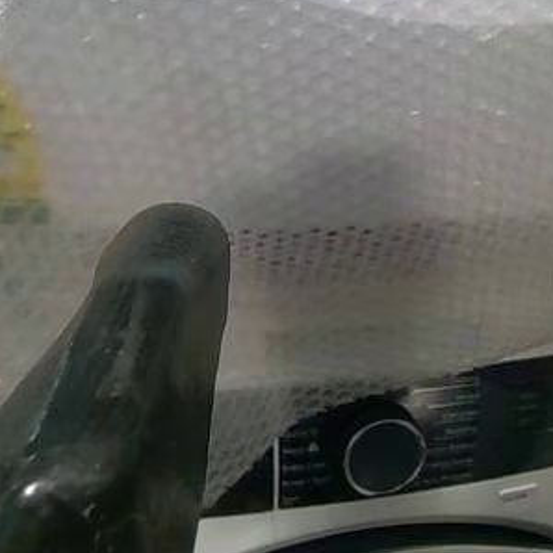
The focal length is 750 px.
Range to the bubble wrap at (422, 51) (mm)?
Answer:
About 269 mm from the camera.
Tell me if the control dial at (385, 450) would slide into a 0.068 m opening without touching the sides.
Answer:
Yep.
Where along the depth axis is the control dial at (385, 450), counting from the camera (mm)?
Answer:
Roughly 425 mm from the viewpoint.
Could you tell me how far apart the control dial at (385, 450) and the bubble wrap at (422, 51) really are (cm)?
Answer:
Roughly 25.5 cm.
